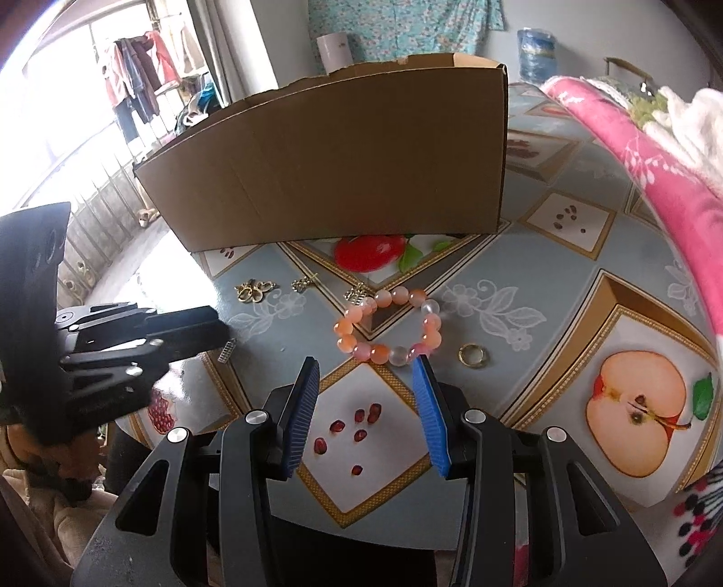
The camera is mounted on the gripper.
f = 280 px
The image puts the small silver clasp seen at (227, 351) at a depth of sixteen centimetres.
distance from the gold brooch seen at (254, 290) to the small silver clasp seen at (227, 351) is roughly five centimetres
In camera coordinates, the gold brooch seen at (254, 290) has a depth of nineteen centimetres.
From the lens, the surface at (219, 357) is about sixteen centimetres away.
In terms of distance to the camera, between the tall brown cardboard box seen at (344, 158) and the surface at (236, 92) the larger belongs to the surface at (236, 92).
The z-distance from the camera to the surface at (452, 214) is seventeen centimetres.
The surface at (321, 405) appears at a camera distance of thirteen centimetres.
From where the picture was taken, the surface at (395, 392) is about twelve centimetres away.
